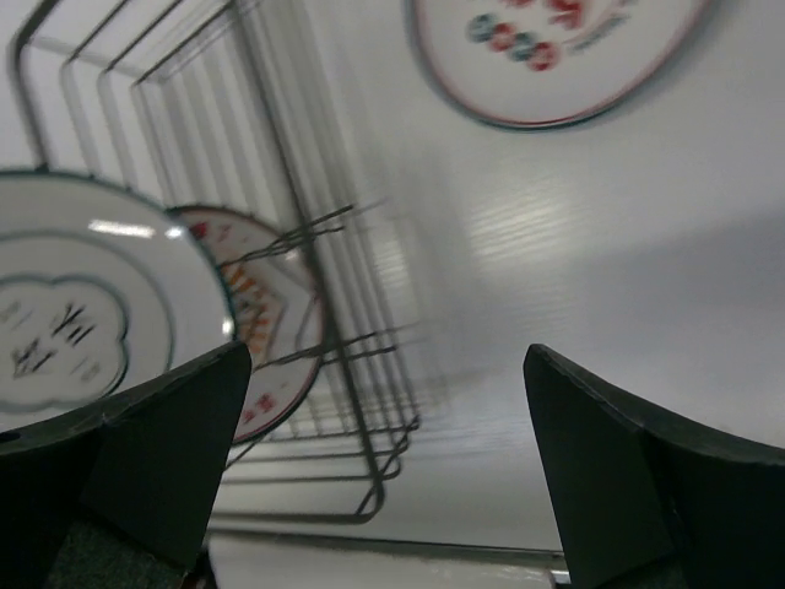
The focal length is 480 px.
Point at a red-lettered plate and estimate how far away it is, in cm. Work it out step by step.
Position in the image: (279, 312)
Edges: (234, 211), (289, 415)
Apparent size = √((289 - 234)² + (415 - 211)²) = 211 px
True size ≈ 15.9 cm
Distance = focal length × true size / apparent size = 480 × 15.9 / 211 = 36.2 cm
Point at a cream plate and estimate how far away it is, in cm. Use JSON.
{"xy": [521, 64], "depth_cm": 29.5}
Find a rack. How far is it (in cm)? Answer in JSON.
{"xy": [184, 85], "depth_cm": 45.4}
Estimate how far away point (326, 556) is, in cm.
45.7
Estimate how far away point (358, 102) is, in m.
0.359
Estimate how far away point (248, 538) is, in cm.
52.0
